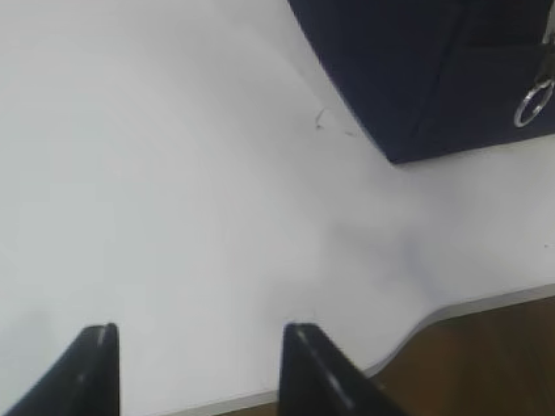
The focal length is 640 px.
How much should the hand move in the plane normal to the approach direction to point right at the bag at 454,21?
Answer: 126 mm right; 43 mm up.
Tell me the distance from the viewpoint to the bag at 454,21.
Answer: About 319 mm.
